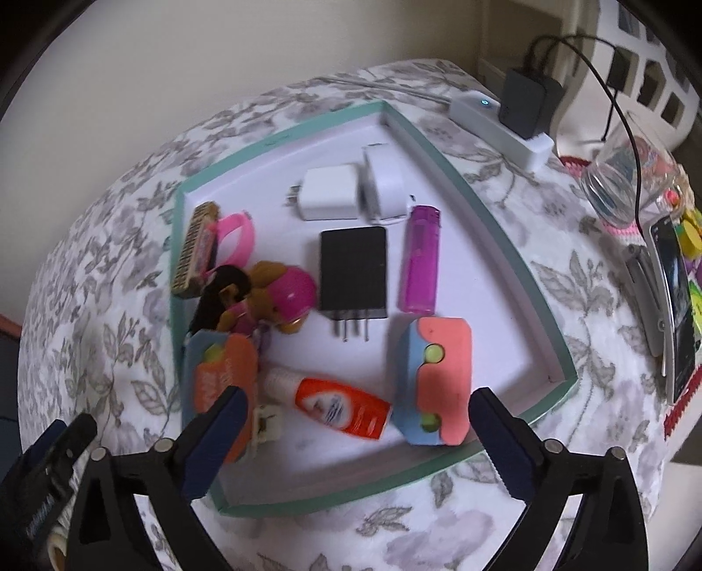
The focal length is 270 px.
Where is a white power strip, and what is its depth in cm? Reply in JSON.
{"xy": [471, 110], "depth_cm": 19.9}
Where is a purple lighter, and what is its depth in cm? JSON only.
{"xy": [420, 262], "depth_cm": 16.7}
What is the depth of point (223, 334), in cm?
12.6
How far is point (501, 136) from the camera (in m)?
0.193
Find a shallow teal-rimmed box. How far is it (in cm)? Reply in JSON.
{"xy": [452, 454], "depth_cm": 12.2}
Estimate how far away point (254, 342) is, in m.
0.147
